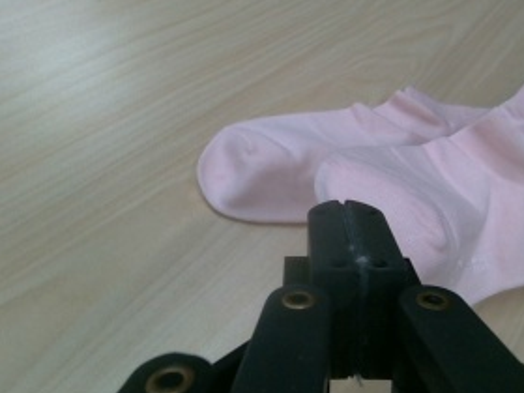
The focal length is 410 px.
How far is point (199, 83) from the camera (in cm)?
25.3
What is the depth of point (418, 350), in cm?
6.4
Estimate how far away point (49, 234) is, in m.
0.188
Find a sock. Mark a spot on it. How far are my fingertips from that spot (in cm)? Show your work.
Where the fingertips would meet: pixel (338, 236), depth: about 11.4 cm
Sock: pixel (513, 201), depth: about 18.7 cm
Forward = object depth - fingertip depth = 18.7 - 11.4 = 7.3 cm
Right of the fingertips: about 8.8 cm
Down from the fingertips: about -1.1 cm
Straight-line distance = sqrt(forward^2 + right^2 + down^2) = sqrt(7.3^2 + 8.8^2 + (-1.1)^2) = 11.5 cm
